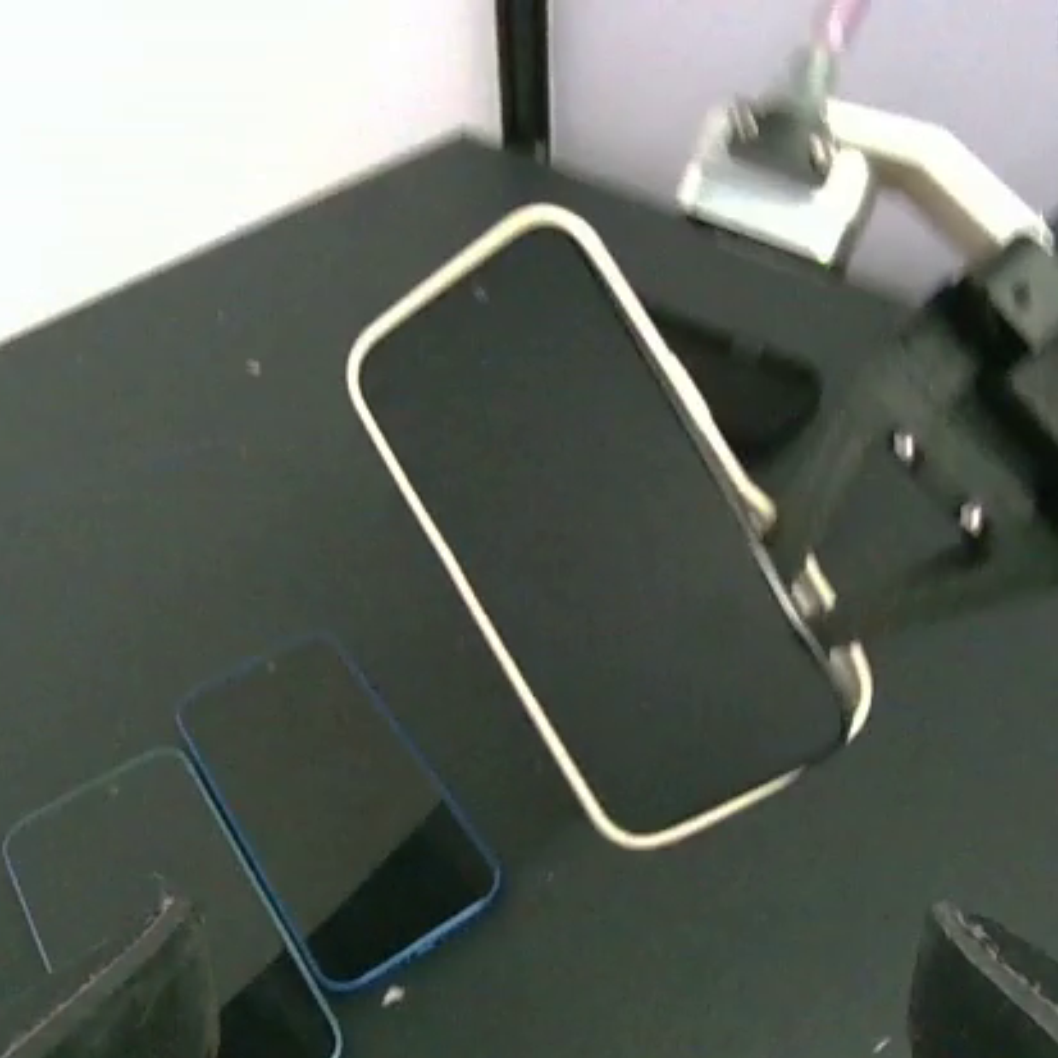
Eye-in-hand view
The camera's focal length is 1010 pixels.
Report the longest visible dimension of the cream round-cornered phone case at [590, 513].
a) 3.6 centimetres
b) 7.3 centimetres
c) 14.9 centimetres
c
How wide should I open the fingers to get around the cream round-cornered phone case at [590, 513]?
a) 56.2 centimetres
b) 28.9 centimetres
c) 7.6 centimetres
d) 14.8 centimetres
c
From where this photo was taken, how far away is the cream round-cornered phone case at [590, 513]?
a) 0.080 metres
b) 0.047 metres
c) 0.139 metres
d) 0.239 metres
d
